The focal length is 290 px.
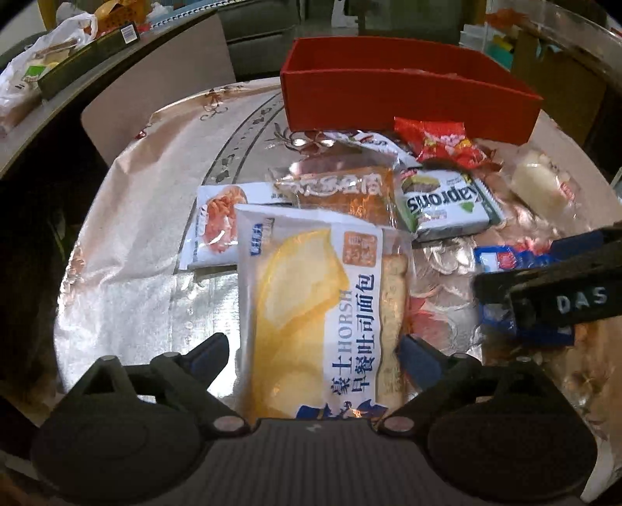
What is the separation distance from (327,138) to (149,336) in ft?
0.769

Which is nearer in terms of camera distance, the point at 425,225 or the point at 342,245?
the point at 342,245

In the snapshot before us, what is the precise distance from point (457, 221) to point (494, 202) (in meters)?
0.045

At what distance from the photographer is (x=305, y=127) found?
269 millimetres

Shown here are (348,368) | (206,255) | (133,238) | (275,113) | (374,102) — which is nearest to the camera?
(348,368)

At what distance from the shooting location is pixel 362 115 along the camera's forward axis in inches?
9.97

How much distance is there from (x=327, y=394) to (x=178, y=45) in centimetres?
56.3

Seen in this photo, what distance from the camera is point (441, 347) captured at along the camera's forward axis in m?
0.155

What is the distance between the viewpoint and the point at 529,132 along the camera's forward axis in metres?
0.235

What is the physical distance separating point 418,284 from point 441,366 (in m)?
0.089

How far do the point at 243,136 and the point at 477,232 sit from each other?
0.244m

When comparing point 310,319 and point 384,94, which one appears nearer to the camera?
point 310,319

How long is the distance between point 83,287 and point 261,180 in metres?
0.181

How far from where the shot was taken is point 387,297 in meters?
0.137

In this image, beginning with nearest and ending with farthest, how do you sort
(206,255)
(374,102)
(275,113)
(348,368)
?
(348,368) < (206,255) < (374,102) < (275,113)

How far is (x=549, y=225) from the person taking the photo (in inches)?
7.59

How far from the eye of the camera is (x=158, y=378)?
0.258ft

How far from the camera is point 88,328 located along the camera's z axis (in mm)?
173

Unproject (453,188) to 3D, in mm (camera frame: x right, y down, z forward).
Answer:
(105, -61, 193)

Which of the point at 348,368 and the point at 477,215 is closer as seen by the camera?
the point at 348,368

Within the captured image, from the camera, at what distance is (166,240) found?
212 millimetres

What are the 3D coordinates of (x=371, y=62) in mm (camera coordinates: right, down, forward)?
(86, -303, 338)

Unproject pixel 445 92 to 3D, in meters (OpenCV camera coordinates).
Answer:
(0.127, -0.171, 0.219)
